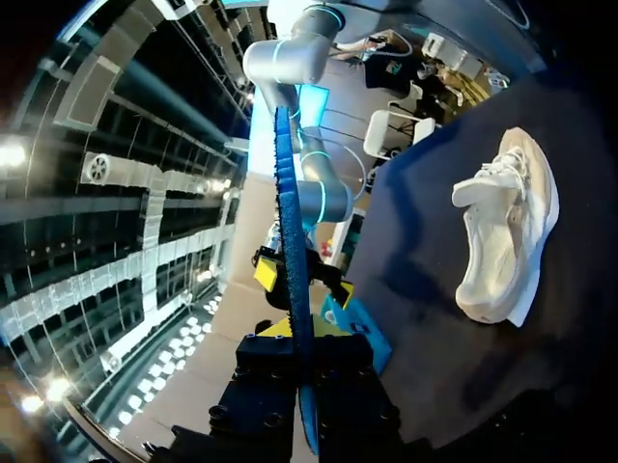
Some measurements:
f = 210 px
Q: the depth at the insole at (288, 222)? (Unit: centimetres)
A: Estimated at 7.4 centimetres.
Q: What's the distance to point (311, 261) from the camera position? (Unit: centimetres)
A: 31.2 centimetres.
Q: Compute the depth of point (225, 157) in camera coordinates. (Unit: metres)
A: Roughly 6.108 metres.
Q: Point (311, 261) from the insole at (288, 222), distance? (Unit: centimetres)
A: approx 24.2 centimetres
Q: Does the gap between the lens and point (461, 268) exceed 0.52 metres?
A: no
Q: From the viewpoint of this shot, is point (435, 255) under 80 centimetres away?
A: yes
